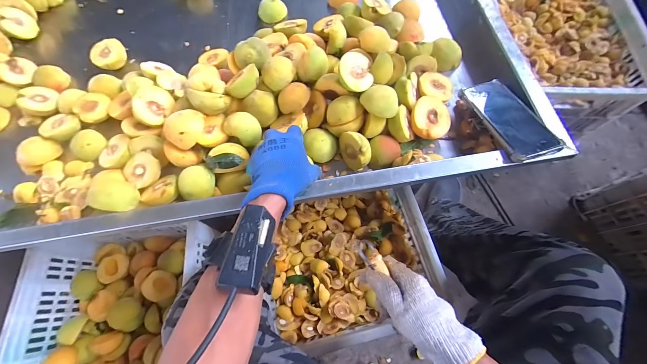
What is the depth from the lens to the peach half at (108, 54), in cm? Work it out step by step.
Edge pixels: (89, 54), (127, 54)
Physical size parallel to the image plane ≈ 8.1 cm
Size in the image = 127 - 89 = 38 px
Focal length ≈ 270 px
Depth = focal length · physical size / size in the image = 270 · 8.1 / 38 = 57.6 cm
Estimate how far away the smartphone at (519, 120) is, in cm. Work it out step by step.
Edge pixels: (470, 87), (542, 155)
Physical size parallel to the image plane ≈ 15.5 cm
Size in the image = √((542 - 470)² + (155 - 87)²) = 99 px
Depth = focal length · physical size / size in the image = 270 · 15.5 / 99 = 42.3 cm
